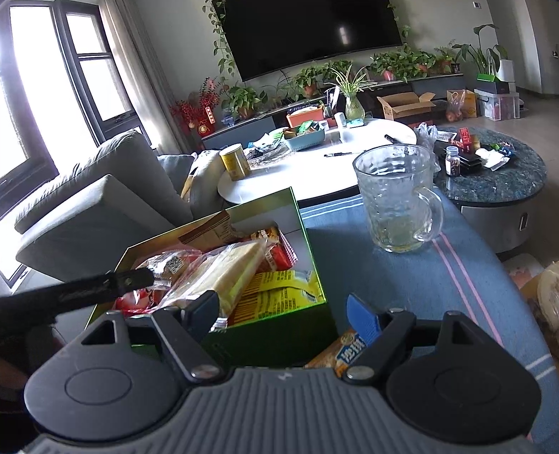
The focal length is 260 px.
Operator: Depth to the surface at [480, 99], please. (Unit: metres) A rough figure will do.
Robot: 1.70
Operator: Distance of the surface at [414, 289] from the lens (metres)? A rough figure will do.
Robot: 0.22
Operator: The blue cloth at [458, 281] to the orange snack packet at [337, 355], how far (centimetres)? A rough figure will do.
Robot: 15
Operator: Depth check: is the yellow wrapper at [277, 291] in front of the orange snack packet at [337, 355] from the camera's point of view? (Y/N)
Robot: N.
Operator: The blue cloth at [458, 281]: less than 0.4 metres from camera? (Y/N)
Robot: Y.
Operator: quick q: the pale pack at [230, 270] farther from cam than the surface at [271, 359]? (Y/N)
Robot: Y.
